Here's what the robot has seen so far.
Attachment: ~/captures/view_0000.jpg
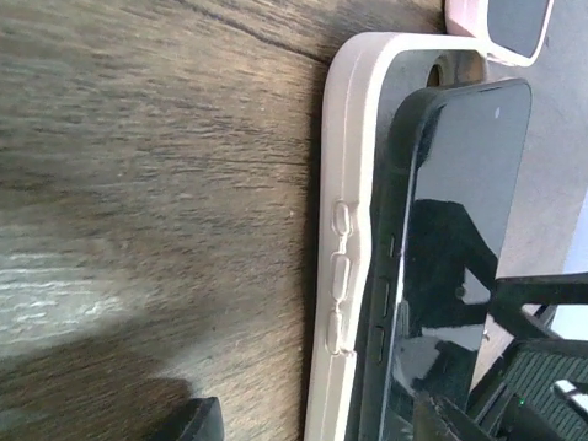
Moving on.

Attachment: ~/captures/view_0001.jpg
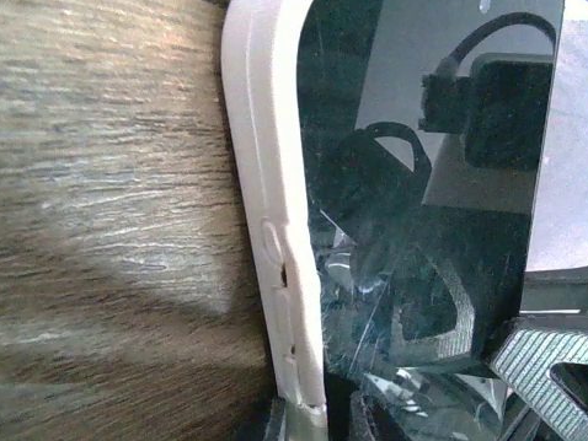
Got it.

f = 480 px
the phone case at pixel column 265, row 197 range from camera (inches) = 3
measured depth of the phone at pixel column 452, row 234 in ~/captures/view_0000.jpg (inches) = 5
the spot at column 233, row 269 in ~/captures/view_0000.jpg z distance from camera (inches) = 4
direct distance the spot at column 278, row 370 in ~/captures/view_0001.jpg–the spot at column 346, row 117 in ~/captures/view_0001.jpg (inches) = 2
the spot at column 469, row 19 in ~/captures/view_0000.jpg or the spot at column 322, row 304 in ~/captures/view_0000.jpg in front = spot at column 322, row 304 in ~/captures/view_0000.jpg
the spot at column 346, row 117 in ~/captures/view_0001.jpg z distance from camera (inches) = 3
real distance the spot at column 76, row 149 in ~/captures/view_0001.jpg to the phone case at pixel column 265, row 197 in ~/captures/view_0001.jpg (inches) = 1
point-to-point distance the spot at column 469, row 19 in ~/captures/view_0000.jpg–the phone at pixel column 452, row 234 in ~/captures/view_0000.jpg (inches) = 2
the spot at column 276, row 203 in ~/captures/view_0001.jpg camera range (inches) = 3
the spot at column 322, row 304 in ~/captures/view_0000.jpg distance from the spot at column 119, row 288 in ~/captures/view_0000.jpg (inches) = 2
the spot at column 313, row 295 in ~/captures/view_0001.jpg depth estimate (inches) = 3
